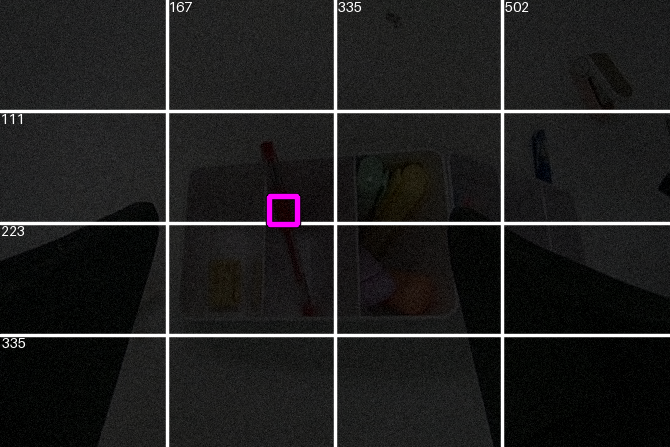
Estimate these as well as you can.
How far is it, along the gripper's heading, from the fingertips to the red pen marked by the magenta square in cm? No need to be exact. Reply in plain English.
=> 8 cm in the pointing direction.
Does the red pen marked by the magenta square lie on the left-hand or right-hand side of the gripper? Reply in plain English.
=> For the red pen marked by the magenta square, it's left.
